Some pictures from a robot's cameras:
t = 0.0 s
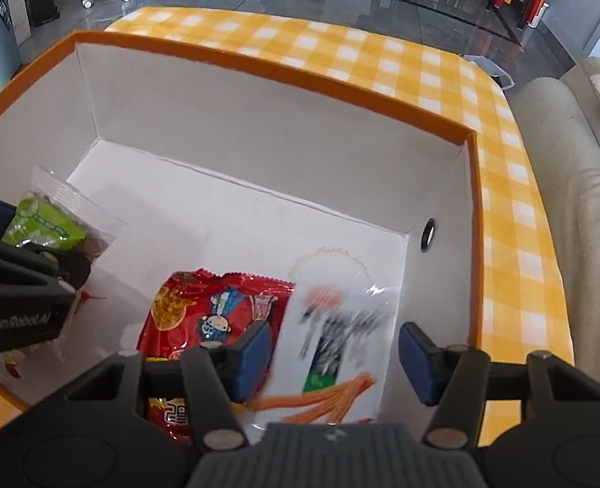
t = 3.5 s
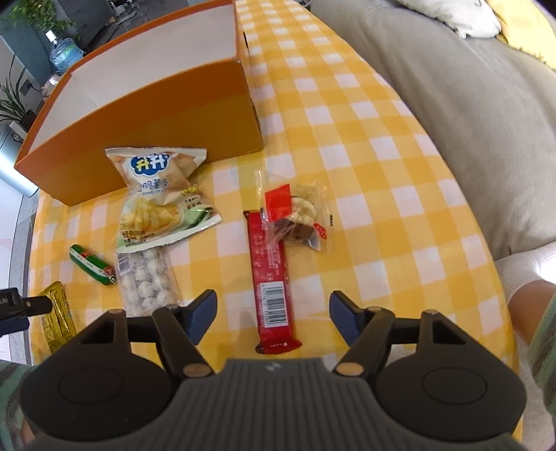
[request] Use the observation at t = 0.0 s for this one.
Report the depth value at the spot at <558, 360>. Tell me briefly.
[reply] The spot at <558, 360> sits about 7.5 cm away.
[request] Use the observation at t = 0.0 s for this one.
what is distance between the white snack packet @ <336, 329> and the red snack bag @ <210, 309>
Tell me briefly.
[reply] My estimate is 8.0 cm.
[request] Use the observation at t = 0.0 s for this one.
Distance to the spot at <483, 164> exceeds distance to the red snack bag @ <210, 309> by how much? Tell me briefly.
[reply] 14.7 cm behind.
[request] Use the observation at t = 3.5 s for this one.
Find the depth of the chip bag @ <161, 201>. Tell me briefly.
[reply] Around 20.7 cm.
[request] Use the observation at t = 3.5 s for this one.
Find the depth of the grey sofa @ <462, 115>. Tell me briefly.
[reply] Looks like 29.9 cm.
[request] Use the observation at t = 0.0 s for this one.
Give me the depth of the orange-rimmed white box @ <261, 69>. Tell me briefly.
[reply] Depth: 20.7 cm.
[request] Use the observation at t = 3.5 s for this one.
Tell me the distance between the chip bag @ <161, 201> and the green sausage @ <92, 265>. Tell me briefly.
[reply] Somewhere around 10.7 cm.
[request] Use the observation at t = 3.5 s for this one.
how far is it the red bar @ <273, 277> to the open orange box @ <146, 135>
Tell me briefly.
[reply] Straight line: 16.9 cm.
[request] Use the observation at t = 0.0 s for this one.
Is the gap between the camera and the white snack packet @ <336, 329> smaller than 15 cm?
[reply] No.
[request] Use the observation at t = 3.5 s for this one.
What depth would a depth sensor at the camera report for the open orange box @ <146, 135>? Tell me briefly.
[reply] Somewhere near 20.5 cm.
